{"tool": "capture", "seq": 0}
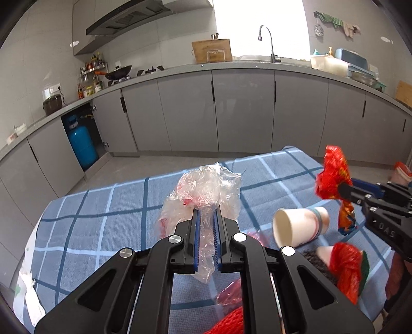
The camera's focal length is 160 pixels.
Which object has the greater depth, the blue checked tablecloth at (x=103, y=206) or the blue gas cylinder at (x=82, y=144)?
The blue gas cylinder
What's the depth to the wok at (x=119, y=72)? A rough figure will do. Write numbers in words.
One thousand two hundred nineteen millimetres
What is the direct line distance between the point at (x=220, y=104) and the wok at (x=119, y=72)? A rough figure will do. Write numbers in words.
One thousand one hundred nineteen millimetres
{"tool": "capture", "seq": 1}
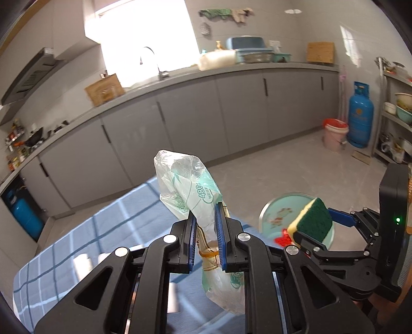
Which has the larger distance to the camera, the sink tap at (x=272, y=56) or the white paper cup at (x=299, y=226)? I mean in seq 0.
The sink tap
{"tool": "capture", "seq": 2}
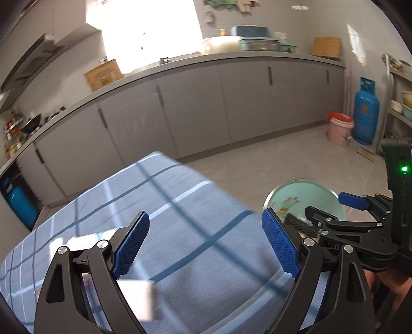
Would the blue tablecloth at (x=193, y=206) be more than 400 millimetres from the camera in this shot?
No
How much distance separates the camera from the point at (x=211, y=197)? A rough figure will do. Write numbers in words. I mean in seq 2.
Two hundred sixty-four millimetres
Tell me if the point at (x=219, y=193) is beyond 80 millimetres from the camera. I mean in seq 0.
Yes
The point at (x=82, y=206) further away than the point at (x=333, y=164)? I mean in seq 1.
Yes
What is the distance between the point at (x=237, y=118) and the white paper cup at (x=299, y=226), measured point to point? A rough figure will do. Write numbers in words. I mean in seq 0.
One thousand fifteen millimetres
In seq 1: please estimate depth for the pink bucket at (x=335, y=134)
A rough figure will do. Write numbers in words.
One thousand two millimetres
